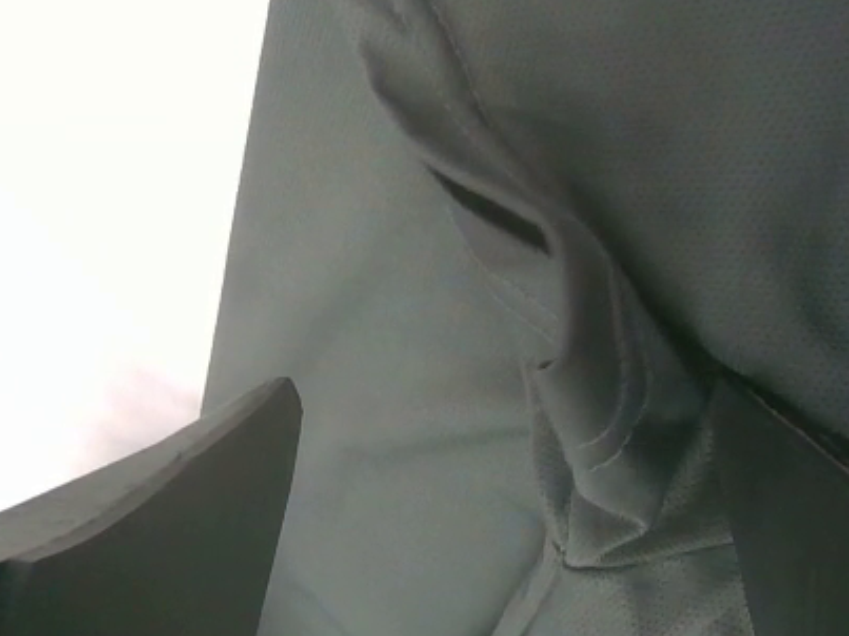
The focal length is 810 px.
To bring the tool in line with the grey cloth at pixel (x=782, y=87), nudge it right.
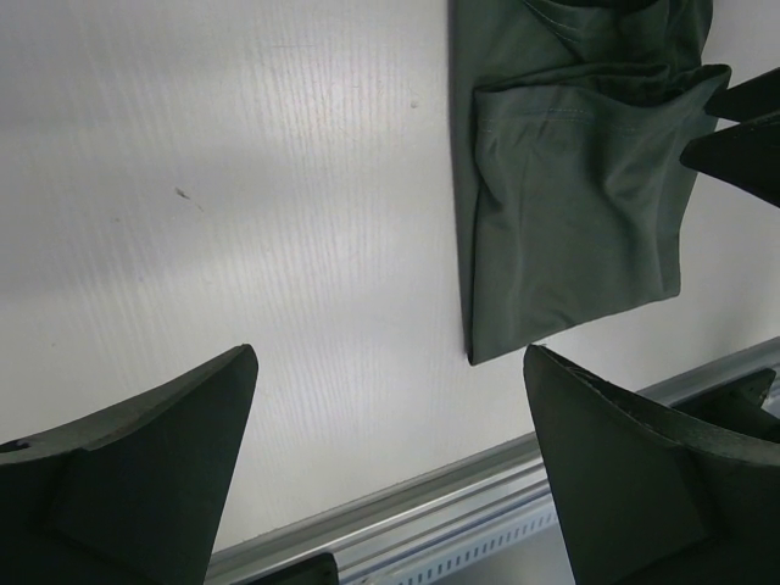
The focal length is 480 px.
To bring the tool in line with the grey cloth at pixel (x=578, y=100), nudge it right.
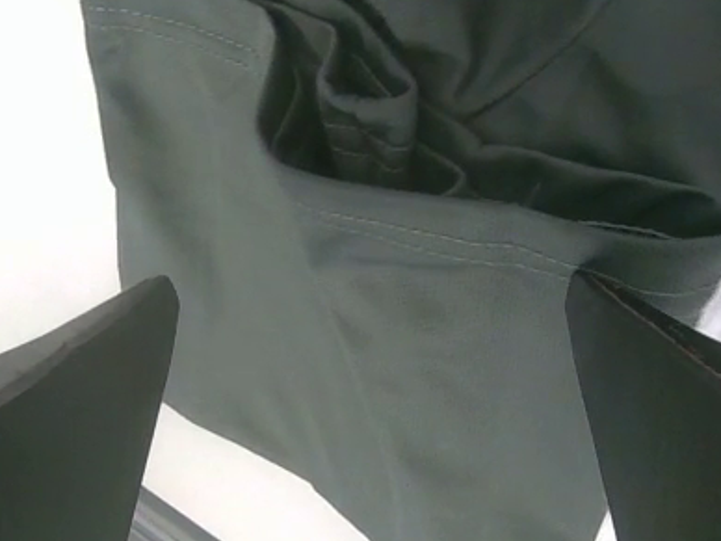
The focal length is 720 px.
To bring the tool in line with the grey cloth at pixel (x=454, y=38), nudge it right.
